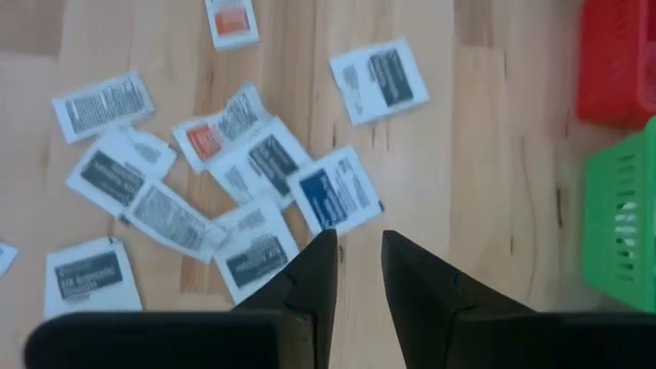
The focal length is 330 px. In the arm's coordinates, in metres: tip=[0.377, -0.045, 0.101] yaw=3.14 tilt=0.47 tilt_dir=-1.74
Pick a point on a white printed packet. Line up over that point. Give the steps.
White printed packet: at (381, 86)
Going straight down, the gripper lands at: (330, 231)
Error right in the picture: about 0.035 m
Error up in the picture: about 0.098 m
Picture right, in the arm's axes = (cos(yaw), sin(yaw)) = (cos(3.14), sin(3.14)) = (-1.000, 0.002)
Picture up, in the arm's axes = (-sin(yaw), cos(yaw)) = (-0.002, -1.000)
Move = error right * picture right + error up * picture up = 0.035 * (-1.000, 0.002) + 0.098 * (-0.002, -1.000) = (-0.035, -0.098) m
New position = tip + move = (0.377, -0.045) + (-0.035, -0.098) = (0.342, -0.143) m
Length of the move = sqrt((-0.035)^2 + (-0.098)^2) = 0.104 m
Lined up to begin with (within 0.02 m)? 0.104 >= 0.02, so no
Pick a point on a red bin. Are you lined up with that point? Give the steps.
Red bin: at (618, 22)
Going straight down, the gripper lands at: (330, 231)
Error right in the picture: about 0.171 m
Error up in the picture: about 0.127 m
Picture right, in the arm's axes = (cos(yaw), sin(yaw)) = (cos(3.14), sin(3.14)) = (-1.000, 0.002)
Picture up, in the arm's axes = (-sin(yaw), cos(yaw)) = (-0.002, -1.000)
Move = error right * picture right + error up * picture up = 0.171 * (-1.000, 0.002) + 0.127 * (-0.002, -1.000) = (-0.171, -0.127) m
New position = tip + move = (0.377, -0.045) + (-0.171, -0.127) = (0.206, -0.172) m
Length of the move = sqrt((-0.171)^2 + (-0.127)^2) = 0.213 m
Lined up (within 0.02 m)? 0.213 >= 0.02, so no
